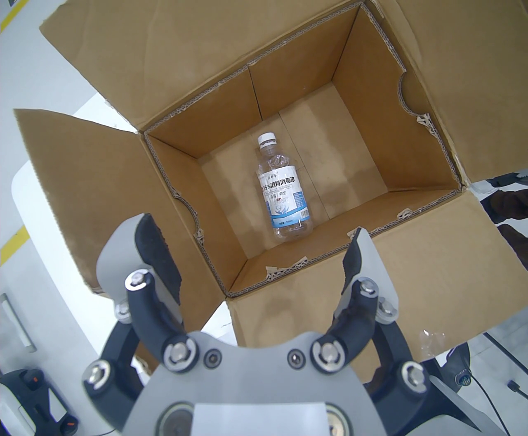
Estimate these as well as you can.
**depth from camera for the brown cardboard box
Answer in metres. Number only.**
0.243

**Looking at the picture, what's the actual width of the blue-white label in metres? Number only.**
0.061

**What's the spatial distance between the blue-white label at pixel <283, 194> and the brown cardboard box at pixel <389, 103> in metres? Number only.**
0.182

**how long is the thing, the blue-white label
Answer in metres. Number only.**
0.090

